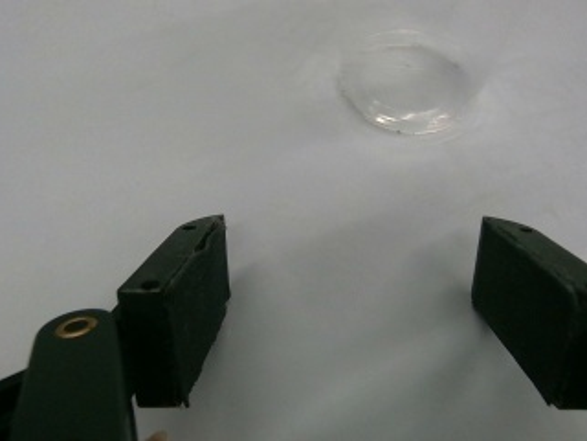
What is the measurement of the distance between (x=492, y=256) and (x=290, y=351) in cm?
5.3

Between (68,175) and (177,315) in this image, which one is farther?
(68,175)

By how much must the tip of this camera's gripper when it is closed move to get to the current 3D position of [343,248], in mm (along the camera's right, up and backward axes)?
(-1, -1, -2)

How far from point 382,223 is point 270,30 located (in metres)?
0.100

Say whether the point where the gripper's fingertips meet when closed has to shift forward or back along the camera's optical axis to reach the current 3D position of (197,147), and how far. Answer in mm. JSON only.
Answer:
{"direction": "forward", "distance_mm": 23}

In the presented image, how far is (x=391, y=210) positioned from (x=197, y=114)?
0.076 metres

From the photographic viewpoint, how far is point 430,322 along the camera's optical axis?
0.103 meters

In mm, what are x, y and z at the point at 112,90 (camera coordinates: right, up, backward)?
(-67, 48, -151)

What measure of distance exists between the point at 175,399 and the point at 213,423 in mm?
33

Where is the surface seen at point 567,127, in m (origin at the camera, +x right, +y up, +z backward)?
(0.097, 0.033, -0.134)

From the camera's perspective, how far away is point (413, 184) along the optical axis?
125 mm

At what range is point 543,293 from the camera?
2.62 inches

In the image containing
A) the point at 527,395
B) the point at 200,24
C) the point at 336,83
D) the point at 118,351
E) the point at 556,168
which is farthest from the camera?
the point at 200,24

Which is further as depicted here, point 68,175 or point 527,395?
point 68,175

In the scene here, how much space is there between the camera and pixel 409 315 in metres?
0.104

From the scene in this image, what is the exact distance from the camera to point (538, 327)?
6.8 cm

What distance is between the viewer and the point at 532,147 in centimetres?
13.0

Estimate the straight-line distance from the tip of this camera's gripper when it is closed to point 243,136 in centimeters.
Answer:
5.5

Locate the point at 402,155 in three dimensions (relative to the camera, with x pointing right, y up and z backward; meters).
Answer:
(0.037, 0.022, -0.131)

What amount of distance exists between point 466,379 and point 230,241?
0.073 metres

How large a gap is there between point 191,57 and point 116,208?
7.1cm

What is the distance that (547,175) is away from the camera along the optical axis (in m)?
0.125

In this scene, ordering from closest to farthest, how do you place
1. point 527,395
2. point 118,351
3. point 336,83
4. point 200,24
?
point 118,351 → point 527,395 → point 336,83 → point 200,24

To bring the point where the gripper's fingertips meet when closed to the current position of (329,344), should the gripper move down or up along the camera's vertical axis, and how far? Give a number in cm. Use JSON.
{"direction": "down", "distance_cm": 2.4}

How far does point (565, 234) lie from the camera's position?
0.114 m

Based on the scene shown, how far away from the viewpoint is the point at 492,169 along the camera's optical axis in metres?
0.127
